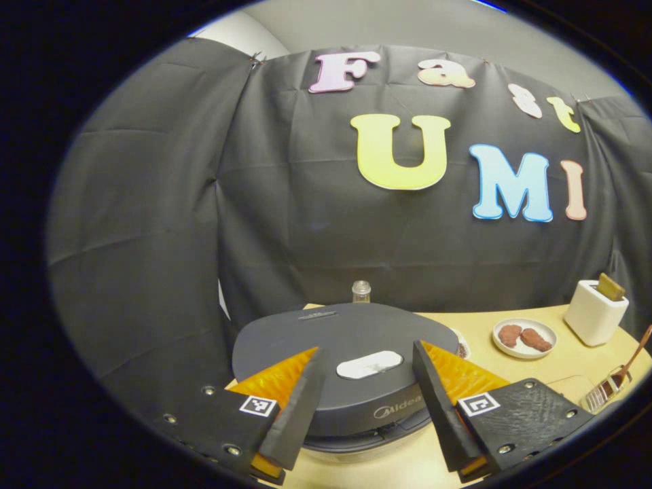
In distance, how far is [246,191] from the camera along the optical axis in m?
0.754

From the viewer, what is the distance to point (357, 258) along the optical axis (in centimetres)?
71.6

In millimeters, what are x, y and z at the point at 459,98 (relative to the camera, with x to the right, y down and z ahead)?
(473, -659, 538)

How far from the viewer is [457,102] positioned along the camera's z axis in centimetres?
54.4

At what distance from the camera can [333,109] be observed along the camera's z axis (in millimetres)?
659

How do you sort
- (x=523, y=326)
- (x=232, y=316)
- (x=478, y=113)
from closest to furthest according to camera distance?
(x=523, y=326) < (x=478, y=113) < (x=232, y=316)

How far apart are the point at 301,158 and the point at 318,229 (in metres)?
0.288

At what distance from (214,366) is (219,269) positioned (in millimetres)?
461

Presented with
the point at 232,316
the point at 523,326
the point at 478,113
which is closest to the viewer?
the point at 523,326

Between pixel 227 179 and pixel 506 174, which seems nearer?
pixel 506 174

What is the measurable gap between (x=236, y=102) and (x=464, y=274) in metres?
1.264

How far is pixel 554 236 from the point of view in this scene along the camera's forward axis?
1.629 feet

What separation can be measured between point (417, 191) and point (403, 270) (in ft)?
0.994

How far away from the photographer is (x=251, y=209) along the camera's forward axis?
76.2 cm

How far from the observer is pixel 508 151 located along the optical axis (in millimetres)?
520

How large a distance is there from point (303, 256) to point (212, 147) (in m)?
0.622

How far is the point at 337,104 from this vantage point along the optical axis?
2.149ft

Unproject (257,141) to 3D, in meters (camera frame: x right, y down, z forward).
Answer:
(-0.281, -0.438, 0.720)

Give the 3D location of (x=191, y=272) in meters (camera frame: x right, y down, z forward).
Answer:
(-0.497, 0.110, 0.674)

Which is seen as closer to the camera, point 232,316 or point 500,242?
point 500,242

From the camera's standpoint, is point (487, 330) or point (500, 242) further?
point (500, 242)

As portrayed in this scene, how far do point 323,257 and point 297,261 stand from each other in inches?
3.88

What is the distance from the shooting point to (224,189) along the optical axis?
77.4cm
